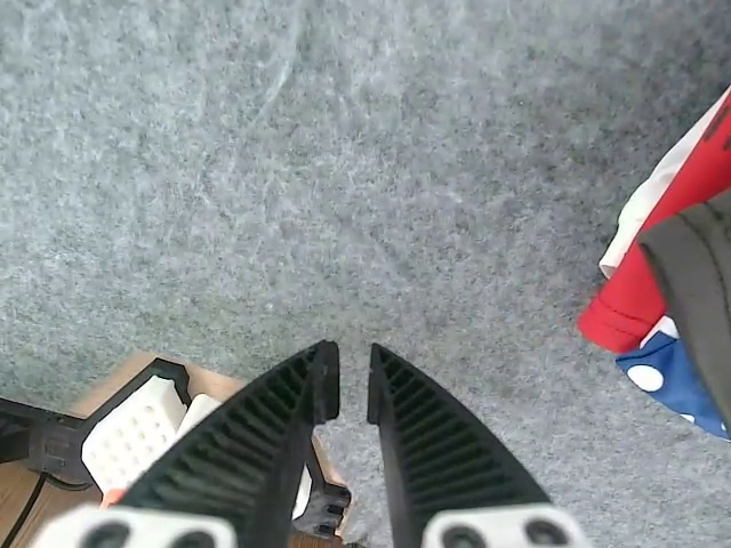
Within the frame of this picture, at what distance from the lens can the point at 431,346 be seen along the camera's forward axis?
0.758 feet

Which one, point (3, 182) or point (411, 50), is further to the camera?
point (3, 182)

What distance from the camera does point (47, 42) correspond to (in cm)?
17.8

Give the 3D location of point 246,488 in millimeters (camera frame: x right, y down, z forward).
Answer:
(-21, 35, 85)

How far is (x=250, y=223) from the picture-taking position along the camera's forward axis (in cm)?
20.7

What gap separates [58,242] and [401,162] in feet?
0.475

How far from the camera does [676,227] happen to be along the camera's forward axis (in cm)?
14.1

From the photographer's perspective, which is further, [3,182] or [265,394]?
[3,182]

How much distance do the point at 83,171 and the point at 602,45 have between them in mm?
194

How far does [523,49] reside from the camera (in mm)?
175

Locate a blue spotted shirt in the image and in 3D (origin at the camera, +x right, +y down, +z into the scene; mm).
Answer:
(673, 388), at (102, 39, 178)

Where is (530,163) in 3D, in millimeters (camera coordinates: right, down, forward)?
(57, -42, 193)

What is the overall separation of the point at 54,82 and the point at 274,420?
160mm

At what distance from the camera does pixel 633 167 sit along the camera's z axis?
19.2 cm

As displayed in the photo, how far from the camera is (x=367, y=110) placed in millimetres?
186

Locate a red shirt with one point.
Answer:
[647,285]

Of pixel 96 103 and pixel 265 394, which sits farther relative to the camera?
pixel 96 103

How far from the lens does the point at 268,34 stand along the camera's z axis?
0.175 m

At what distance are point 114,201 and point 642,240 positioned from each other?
0.621ft

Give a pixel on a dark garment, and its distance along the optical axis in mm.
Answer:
[697,274], 138 mm
